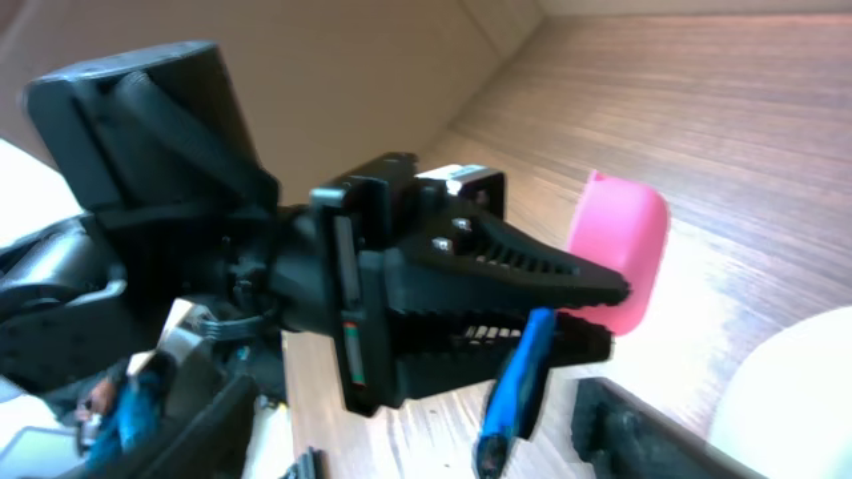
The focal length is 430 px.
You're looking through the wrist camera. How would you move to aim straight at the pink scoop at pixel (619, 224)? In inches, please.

3.0 in right and 0.3 in up.

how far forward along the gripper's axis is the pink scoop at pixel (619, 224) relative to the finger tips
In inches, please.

Roughly 3.2 in.

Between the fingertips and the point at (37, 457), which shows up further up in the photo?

The fingertips.

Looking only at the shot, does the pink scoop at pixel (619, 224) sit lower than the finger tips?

No.

